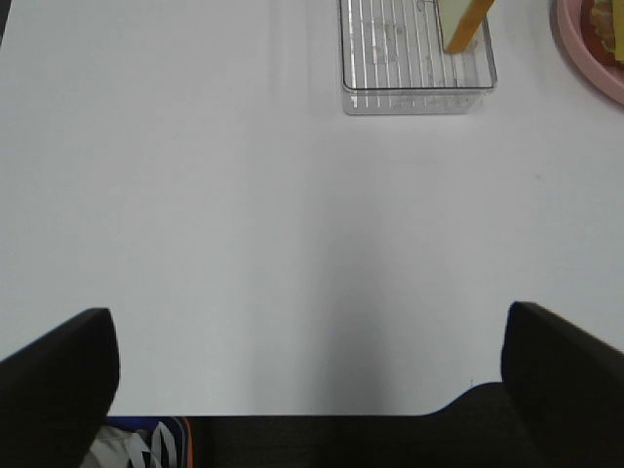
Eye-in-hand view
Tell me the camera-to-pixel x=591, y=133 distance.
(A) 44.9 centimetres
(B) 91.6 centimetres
A
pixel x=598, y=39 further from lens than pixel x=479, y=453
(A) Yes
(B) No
A
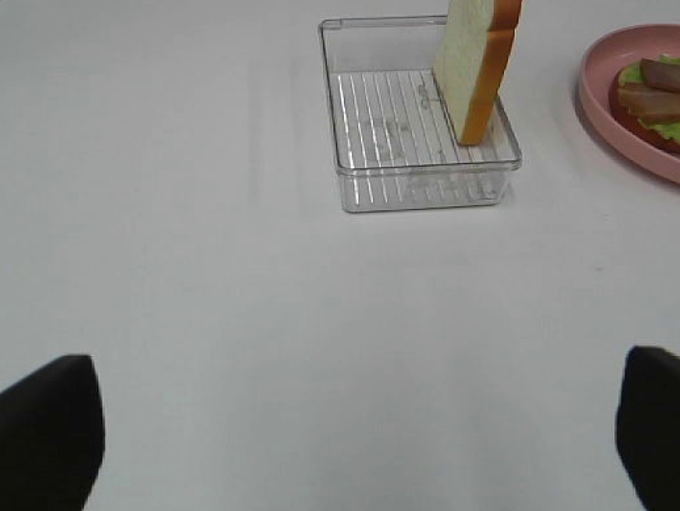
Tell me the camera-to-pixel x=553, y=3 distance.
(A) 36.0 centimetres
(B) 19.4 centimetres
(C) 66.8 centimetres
C
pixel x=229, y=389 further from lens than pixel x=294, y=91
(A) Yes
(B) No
B
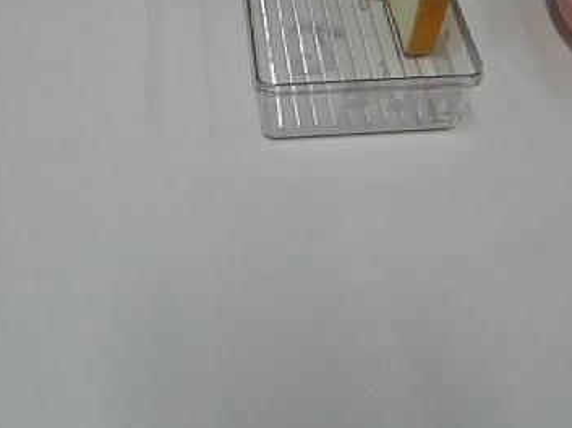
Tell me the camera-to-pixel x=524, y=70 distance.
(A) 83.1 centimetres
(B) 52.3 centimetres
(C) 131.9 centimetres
B
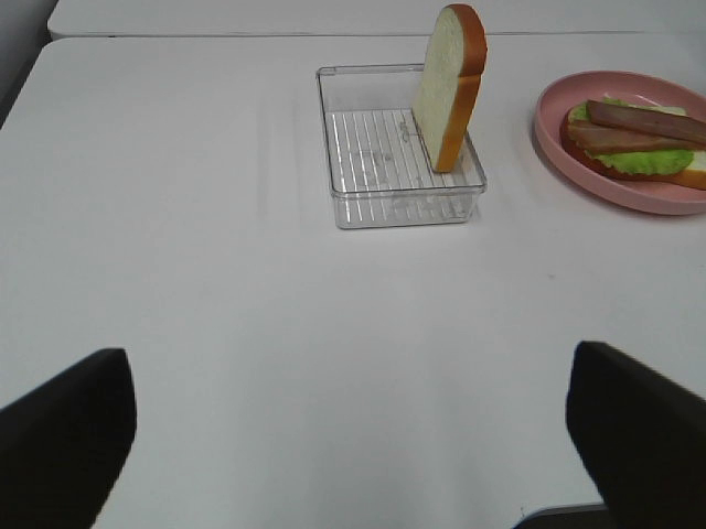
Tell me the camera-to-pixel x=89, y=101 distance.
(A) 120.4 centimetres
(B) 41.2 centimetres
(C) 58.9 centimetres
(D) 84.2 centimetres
C
